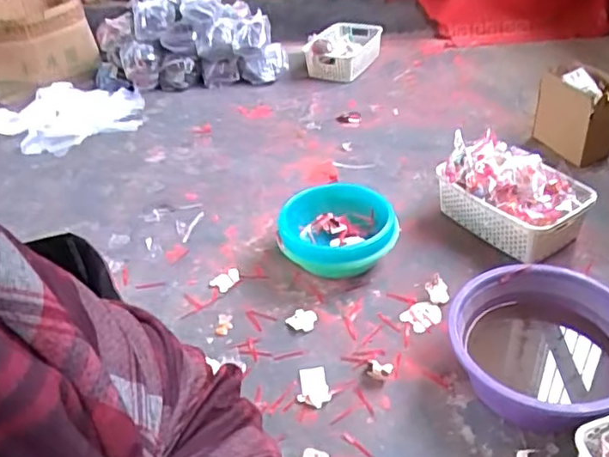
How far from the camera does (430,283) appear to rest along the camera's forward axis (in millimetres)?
1076

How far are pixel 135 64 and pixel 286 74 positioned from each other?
646mm

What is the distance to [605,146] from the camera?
1.397 m

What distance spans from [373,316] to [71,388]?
3.008 ft

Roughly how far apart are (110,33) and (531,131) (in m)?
1.723

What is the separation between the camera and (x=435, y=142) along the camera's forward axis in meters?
1.534

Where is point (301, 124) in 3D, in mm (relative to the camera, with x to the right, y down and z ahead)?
(-9, -305, 1722)

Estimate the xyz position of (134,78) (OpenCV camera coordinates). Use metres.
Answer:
(-0.645, -0.570, 2.270)

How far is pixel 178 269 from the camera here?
1.295 meters

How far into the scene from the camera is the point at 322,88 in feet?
6.103

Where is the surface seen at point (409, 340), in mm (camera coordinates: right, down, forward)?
(184, 197, 1021)

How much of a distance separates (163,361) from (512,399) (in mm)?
667

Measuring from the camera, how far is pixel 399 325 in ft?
3.463

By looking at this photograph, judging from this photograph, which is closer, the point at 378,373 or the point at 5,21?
the point at 378,373

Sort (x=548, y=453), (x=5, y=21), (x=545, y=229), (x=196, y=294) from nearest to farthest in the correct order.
(x=548, y=453) < (x=545, y=229) < (x=196, y=294) < (x=5, y=21)

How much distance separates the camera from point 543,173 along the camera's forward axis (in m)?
1.125

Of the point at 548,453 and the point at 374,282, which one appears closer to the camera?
the point at 548,453

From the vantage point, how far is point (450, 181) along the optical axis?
119.8 centimetres

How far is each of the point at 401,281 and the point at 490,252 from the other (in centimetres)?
19.8

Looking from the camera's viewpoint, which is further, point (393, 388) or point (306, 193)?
point (306, 193)

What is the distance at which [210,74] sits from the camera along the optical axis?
1.990m

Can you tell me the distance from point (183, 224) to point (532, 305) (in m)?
0.785

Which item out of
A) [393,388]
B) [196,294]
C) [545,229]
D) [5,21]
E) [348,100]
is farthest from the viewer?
[5,21]
